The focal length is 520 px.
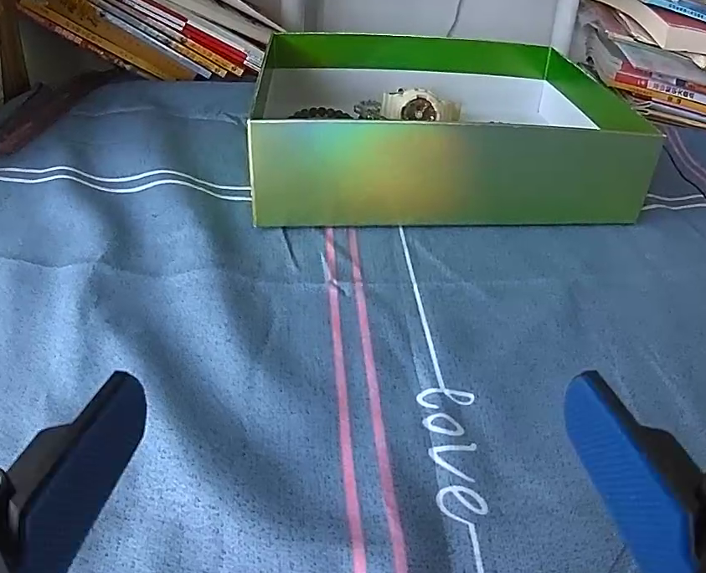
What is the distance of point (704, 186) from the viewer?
389mm

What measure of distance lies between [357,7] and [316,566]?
633mm

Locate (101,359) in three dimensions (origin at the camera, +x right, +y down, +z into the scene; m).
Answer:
(-0.121, 0.038, 0.228)

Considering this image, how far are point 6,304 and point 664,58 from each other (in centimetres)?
59.1

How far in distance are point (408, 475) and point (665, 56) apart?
0.47 metres

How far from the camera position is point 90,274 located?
0.887ft

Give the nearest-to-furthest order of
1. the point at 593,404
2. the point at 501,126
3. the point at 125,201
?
the point at 593,404, the point at 501,126, the point at 125,201

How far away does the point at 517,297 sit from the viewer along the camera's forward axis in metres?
0.28

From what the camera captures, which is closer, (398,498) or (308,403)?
(398,498)

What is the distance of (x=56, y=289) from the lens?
0.26 meters

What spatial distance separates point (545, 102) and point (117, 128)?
15.92 inches

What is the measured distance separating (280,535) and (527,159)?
0.807 ft

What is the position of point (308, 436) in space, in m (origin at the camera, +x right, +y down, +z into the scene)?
(-0.018, 0.063, 0.209)

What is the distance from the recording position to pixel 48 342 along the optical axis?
0.762 feet

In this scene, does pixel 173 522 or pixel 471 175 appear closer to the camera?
pixel 173 522

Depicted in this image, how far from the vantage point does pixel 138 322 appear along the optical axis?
0.25 meters

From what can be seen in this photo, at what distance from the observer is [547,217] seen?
326 millimetres

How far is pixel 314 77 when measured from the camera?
0.44 m

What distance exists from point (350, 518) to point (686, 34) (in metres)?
0.51

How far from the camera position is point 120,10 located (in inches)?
17.23

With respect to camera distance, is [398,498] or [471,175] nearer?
[398,498]

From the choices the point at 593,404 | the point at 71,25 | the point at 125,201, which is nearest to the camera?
the point at 593,404

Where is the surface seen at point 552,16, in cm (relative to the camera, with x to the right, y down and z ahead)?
(27.8, -36.5, 60.0)
